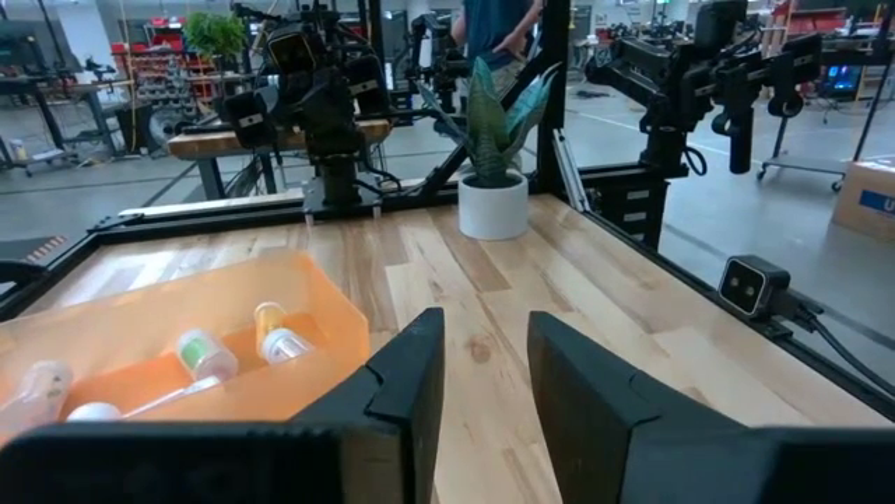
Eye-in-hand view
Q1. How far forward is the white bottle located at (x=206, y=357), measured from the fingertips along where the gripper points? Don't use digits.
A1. Twenty-two centimetres.

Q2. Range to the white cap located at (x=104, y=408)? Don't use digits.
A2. Thirty-two centimetres.

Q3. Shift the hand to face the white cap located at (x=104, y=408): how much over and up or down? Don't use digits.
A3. Left: twenty-six centimetres, down: sixteen centimetres.

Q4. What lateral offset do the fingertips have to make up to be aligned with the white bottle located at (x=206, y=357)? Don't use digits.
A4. Left: twenty-one centimetres.

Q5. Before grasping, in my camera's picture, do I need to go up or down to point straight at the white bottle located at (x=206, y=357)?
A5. Down.

